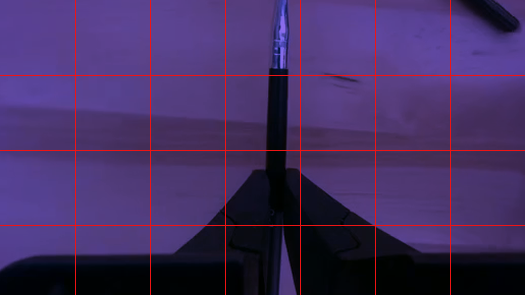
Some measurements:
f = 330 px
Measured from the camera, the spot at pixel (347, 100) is 0.128m away.
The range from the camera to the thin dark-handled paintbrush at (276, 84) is 0.102m.
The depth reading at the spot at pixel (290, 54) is 0.124m.
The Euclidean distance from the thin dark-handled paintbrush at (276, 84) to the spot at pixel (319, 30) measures 0.035m.
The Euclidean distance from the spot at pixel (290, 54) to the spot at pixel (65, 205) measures 0.110m.
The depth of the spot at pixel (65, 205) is 0.136m.
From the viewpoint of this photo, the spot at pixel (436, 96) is 0.128m away.
